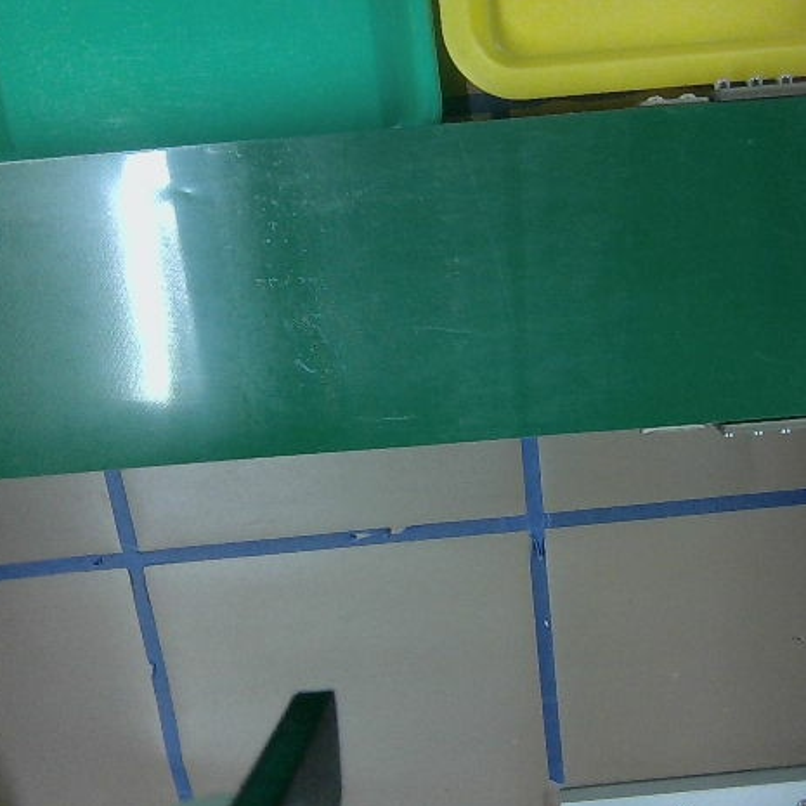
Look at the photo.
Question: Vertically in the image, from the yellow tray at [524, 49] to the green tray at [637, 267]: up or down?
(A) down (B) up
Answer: (A) down

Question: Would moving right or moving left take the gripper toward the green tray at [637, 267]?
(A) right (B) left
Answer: (A) right

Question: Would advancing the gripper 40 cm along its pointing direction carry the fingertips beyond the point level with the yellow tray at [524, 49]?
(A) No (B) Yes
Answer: (B) Yes

